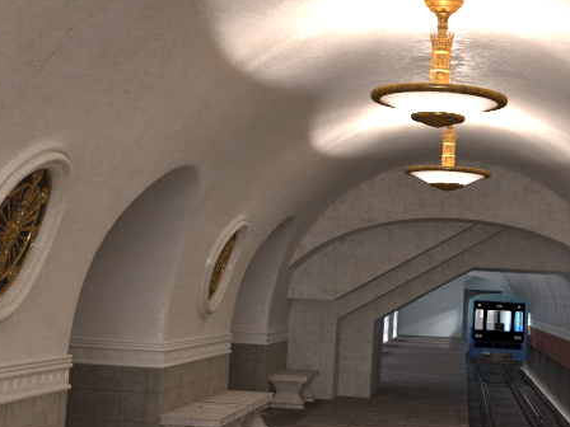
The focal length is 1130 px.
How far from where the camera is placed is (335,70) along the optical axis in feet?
33.3

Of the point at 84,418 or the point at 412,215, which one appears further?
the point at 412,215

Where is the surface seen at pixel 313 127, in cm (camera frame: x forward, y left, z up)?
(1215, -31, 92)

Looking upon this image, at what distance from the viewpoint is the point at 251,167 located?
466 inches

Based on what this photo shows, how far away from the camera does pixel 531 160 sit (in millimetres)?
15574

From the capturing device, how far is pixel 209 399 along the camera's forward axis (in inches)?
521

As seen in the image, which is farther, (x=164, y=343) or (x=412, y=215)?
(x=412, y=215)

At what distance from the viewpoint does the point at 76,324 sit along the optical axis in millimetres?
11610

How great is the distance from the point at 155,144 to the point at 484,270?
13556mm

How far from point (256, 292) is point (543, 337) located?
65.2 ft

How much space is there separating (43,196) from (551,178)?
10236mm

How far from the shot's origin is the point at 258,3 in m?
7.57

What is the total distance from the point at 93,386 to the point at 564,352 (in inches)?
740

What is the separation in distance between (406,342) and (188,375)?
33692 millimetres

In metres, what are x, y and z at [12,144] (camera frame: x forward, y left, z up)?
(6.66, 1.55, 0.40)

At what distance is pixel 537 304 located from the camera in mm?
37637

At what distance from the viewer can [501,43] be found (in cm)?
940

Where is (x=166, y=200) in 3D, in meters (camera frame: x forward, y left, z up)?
(10.95, 1.12, 0.13)

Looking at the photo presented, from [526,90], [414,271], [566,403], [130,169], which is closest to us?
[130,169]

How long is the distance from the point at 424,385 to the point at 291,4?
16498 millimetres

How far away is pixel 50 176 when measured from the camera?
24.3 feet

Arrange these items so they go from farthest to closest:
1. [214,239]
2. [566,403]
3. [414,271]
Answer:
[566,403] → [414,271] → [214,239]

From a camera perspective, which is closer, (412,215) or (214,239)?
(214,239)
